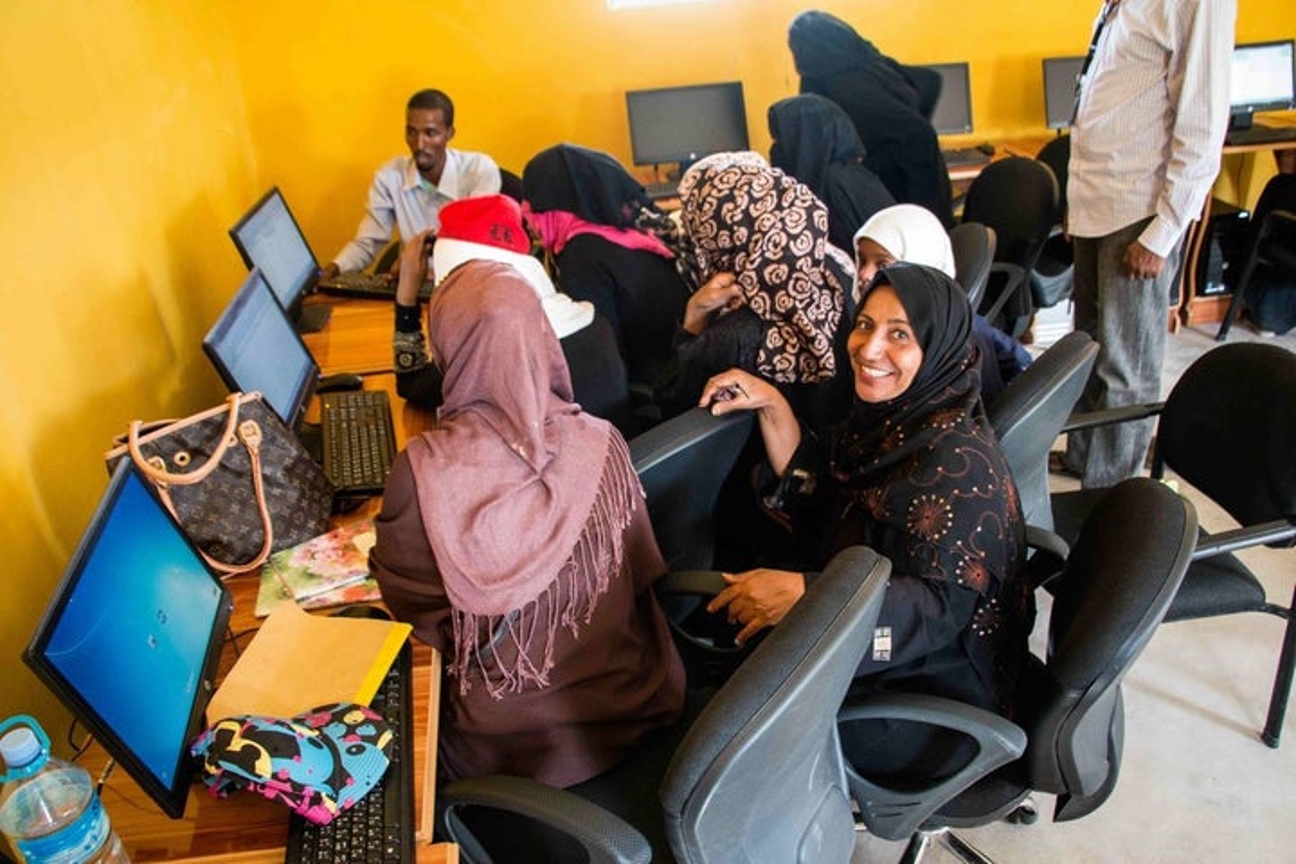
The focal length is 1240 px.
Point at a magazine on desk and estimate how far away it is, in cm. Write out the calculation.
Pixel: (321, 571)
Endpoints: (258, 596), (373, 544)
Size in the image = √((373 - 258)² + (596 - 544)²) = 126 px
Real size ≈ 18.2 cm
Depth = focal length × real size / size in the image = 1240 × 18.2 / 126 = 179.1 cm
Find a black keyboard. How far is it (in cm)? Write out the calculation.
Pixel: (366, 287)
Endpoints: (317, 285), (431, 290)
Size in the image = √((431 - 317)² + (290 - 285)²) = 114 px
Real size ≈ 27.4 cm
Depth = focal length × real size / size in the image = 1240 × 27.4 / 114 = 298.0 cm
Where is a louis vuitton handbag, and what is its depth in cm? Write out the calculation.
Pixel: (233, 481)
Endpoints: (130, 427), (326, 528)
Size in the image = √((326 - 130)² + (528 - 427)²) = 220 px
Real size ≈ 31.4 cm
Depth = focal length × real size / size in the image = 1240 × 31.4 / 220 = 177.0 cm
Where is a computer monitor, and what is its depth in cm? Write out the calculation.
Pixel: (135, 636)
Endpoints: (121, 459), (164, 812)
Size in the image = √((164 - 121)² + (812 - 459)²) = 356 px
Real size ≈ 39.6 cm
Depth = focal length × real size / size in the image = 1240 × 39.6 / 356 = 137.9 cm
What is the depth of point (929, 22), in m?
3.841
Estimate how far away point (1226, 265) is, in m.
3.753
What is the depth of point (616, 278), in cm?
247.6
